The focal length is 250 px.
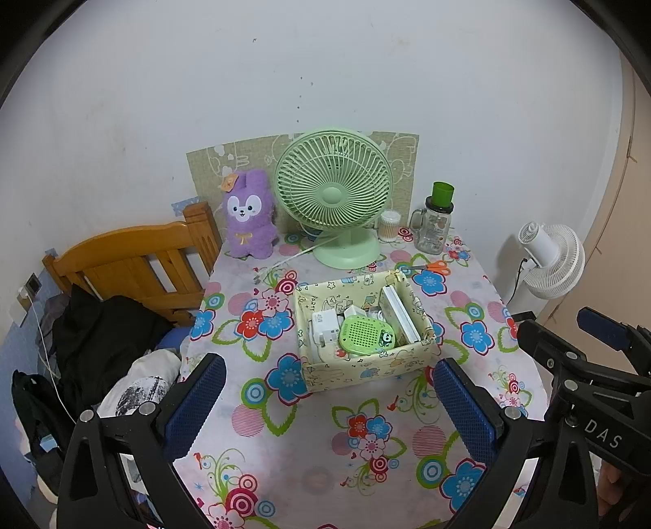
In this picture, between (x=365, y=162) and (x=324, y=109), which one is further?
(x=324, y=109)

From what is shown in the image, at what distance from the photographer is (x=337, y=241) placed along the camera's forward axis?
2.051ft

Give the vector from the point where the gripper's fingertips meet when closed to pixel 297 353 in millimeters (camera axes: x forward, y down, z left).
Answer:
(306, 90, 55)

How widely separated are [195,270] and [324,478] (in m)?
0.730

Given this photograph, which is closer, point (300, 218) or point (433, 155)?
point (300, 218)

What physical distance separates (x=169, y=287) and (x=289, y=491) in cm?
80.3

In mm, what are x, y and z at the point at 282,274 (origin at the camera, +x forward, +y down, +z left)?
(585, -22, 109)

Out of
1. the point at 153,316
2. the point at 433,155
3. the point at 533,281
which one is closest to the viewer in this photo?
the point at 433,155

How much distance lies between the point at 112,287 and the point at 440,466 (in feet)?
3.765

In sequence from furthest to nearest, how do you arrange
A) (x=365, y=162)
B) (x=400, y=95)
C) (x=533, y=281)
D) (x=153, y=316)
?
(x=153, y=316), (x=533, y=281), (x=400, y=95), (x=365, y=162)

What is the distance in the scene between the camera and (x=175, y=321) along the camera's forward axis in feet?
2.923

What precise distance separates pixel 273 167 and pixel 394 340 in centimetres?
48.7

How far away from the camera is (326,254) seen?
610 mm

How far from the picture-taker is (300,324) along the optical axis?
0.368 m

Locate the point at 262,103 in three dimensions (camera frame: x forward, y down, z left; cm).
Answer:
(44.8, -41.4, 15.0)

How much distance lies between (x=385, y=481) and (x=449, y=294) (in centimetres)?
41.0

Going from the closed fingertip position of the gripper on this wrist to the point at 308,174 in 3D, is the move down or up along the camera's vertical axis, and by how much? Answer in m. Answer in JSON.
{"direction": "up", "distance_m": 0.217}

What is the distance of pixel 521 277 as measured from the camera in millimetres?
702

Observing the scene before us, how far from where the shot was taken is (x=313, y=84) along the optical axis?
42.8 centimetres

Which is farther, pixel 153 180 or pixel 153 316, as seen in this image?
pixel 153 316

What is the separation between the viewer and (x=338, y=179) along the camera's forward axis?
1.275ft

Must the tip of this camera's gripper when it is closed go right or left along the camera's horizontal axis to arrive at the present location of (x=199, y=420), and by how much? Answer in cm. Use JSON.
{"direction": "left", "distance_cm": 5.1}

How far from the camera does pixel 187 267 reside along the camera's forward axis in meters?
0.720

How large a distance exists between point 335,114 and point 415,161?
0.245 m

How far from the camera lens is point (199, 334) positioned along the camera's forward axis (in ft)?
1.534

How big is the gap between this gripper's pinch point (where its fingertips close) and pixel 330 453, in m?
0.282

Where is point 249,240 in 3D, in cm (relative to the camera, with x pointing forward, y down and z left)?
(58.9, -10.7, 19.3)
